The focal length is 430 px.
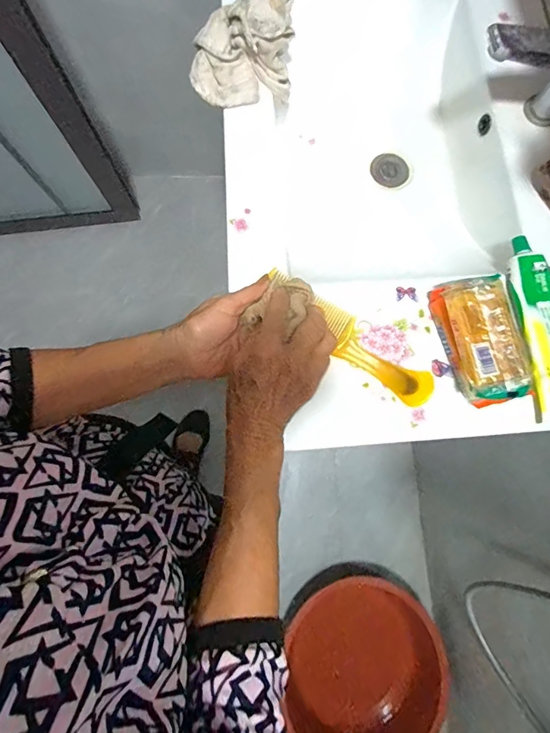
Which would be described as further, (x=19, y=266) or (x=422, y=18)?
(x=19, y=266)

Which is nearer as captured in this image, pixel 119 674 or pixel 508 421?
pixel 119 674

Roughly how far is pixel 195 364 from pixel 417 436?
235mm

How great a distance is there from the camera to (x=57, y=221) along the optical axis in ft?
4.075

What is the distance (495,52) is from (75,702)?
60.6cm

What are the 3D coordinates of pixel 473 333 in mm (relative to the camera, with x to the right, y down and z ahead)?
(191, -35, 398)

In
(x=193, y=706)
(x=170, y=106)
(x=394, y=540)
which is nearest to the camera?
(x=193, y=706)

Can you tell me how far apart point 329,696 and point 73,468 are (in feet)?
3.645

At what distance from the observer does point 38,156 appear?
42.68 inches

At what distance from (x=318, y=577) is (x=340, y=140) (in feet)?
3.561

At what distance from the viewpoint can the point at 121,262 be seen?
1.320 meters

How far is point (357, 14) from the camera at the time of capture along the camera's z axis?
56.5 cm

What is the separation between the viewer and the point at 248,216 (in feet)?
1.541

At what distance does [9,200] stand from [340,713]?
60.95 inches

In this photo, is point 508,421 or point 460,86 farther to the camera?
point 460,86

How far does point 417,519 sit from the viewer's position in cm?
122.5

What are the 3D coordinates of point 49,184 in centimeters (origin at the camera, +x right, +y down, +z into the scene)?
(-63.0, -52.0, 115.9)

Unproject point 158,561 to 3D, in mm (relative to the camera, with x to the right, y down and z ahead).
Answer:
(-74, 122, 306)

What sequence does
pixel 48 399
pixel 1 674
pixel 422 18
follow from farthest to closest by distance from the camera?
pixel 422 18 → pixel 48 399 → pixel 1 674

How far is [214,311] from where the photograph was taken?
0.379 metres

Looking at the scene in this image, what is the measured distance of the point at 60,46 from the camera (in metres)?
0.832

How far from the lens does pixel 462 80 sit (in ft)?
1.921

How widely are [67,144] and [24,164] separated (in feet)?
0.430
